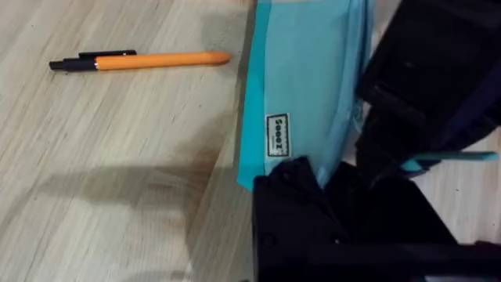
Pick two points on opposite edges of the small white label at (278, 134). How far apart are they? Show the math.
True size ≈ 2.9 cm
Edge pixels: (278, 114), (278, 156)
Size in the image = 156 - 114 = 42 px
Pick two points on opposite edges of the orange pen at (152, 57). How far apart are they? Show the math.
True size ≈ 14.5 cm
Edge pixels: (49, 63), (230, 54)
Size in the image = √((230 - 49)² + (63 - 54)²) = 181 px
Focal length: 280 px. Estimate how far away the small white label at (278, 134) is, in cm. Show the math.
Distance from the camera = focal length × true size / size in the image = 280 × 2.9 / 42 = 19.3 cm
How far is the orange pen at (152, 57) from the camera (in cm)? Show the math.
Distance from the camera = focal length × true size / size in the image = 280 × 14.5 / 181 = 22.4 cm
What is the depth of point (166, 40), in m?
0.256
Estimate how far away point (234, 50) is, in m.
0.272
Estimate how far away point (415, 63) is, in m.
0.096
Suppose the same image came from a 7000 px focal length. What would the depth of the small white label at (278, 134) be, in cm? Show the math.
Distance from the camera = focal length × true size / size in the image = 7000 × 2.9 / 42 = 483.3 cm
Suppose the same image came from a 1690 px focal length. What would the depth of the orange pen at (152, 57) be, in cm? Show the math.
Distance from the camera = focal length × true size / size in the image = 1690 × 14.5 / 181 = 135.4 cm
